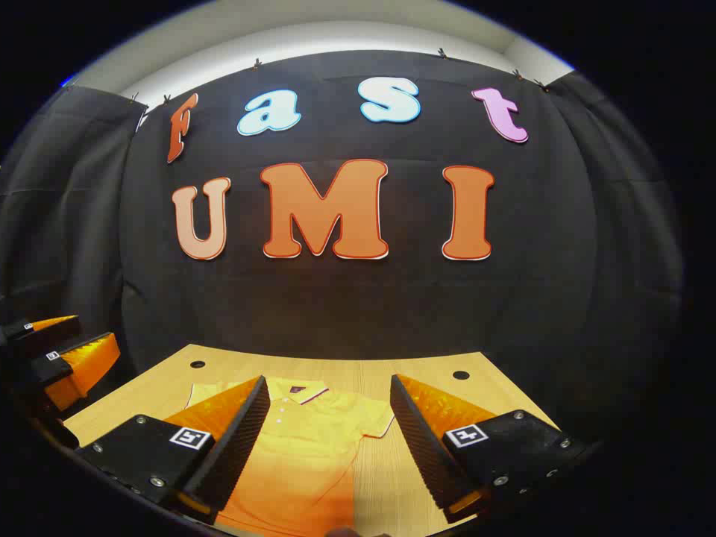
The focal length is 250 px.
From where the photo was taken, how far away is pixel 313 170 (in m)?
0.62

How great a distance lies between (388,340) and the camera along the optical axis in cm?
73.3

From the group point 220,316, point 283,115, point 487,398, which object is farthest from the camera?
point 220,316

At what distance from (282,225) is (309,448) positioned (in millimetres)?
632

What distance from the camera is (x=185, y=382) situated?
455 millimetres

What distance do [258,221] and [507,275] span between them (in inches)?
32.03

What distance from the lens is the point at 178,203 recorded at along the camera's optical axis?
644 mm

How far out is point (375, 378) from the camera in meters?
0.62

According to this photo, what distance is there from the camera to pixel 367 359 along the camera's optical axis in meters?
0.75

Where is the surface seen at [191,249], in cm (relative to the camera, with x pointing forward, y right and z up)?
(67.4, -56.5, 7.9)

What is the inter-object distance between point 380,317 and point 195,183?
80.5cm

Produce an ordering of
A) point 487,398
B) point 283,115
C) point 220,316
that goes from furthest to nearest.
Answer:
1. point 220,316
2. point 283,115
3. point 487,398

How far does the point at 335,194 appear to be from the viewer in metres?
0.63

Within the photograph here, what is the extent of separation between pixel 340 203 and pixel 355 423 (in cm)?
61.9

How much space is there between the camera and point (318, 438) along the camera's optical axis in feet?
1.16

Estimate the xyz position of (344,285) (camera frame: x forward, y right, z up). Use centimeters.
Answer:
(69.1, -3.7, -5.5)

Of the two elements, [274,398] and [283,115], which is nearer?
[274,398]

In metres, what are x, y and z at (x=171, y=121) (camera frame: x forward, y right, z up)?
(0.593, -0.761, 0.741)

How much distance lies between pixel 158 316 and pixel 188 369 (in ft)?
1.01

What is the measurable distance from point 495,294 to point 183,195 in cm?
113.5

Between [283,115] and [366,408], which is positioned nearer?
[366,408]

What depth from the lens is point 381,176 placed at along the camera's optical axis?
0.62 meters

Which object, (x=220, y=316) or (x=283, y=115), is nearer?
(x=283, y=115)
